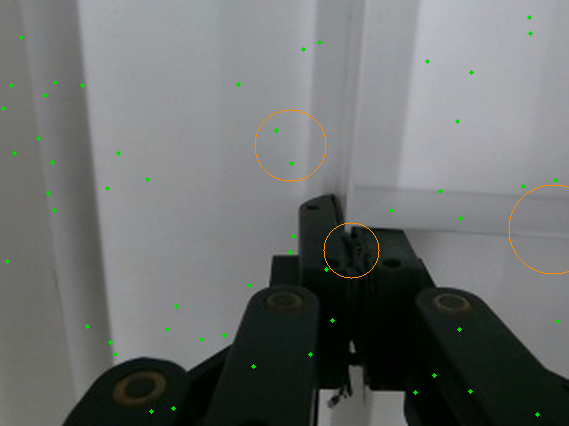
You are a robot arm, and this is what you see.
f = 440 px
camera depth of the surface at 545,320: 0.165 metres
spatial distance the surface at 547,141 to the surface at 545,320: 0.071 metres
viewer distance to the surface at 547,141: 0.139 metres
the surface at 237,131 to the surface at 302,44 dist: 0.034 metres
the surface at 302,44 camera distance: 0.130 metres
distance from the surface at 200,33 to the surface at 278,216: 0.064 metres
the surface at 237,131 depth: 0.144 metres
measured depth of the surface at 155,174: 0.152 metres
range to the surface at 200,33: 0.131 metres
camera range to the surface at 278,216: 0.157 metres
